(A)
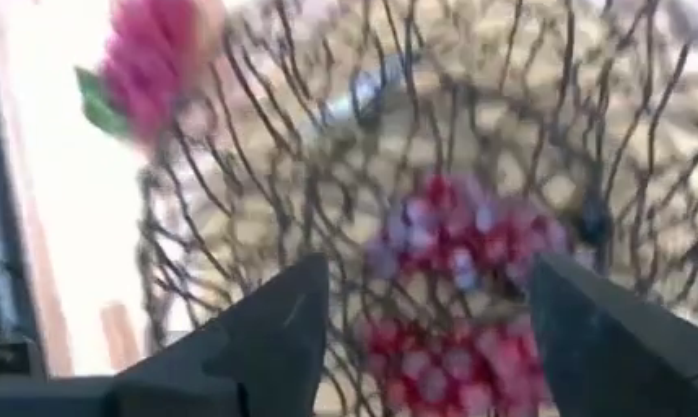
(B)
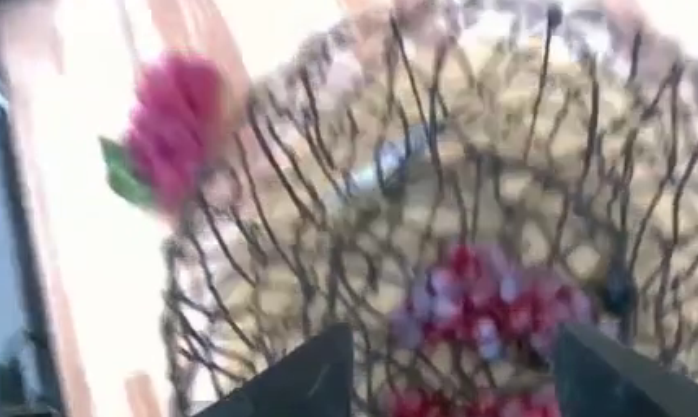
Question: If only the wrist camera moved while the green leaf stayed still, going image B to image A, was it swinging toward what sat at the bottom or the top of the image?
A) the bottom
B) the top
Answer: A)

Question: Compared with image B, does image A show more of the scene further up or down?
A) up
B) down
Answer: B)

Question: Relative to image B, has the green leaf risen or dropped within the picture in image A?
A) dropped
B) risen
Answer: B)

